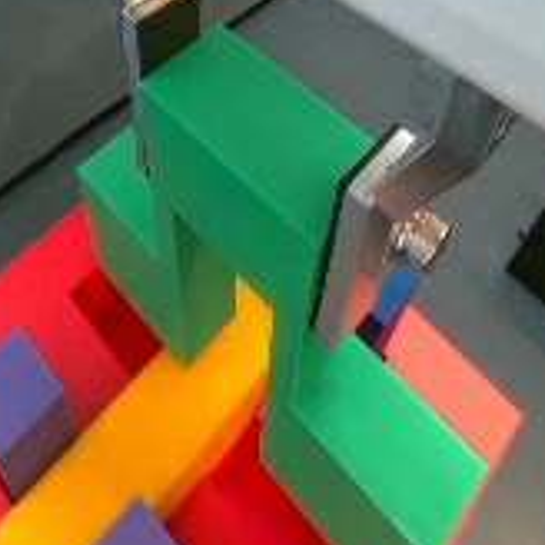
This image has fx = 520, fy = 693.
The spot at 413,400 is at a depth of 167 mm.
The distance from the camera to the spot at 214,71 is 147 mm.
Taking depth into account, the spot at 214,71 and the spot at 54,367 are 151 mm apart.
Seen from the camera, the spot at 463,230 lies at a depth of 401 mm.
